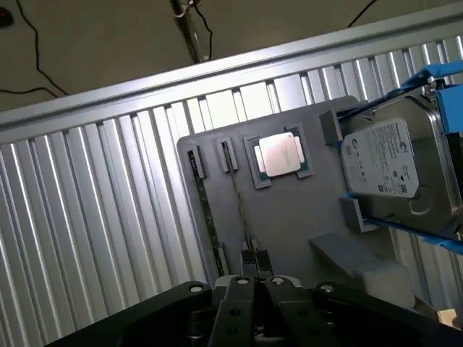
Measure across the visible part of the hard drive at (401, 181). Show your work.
Real span ~ 9.8 cm
Opposite edges: (383, 103), (412, 229)
Span in the image = sqrt((412 - 383)**2 + (229 - 103)**2) = 129 px
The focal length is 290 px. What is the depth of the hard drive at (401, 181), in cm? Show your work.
Distance = focal length * real span / span in the image = 290 * 9.8 / 129 = 22.0 cm
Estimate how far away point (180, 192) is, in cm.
32.2
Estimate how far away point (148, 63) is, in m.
1.149
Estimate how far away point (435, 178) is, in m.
0.179
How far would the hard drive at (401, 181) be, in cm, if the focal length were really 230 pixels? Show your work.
Distance = focal length * real span / span in the image = 230 * 9.8 / 129 = 17.5 cm
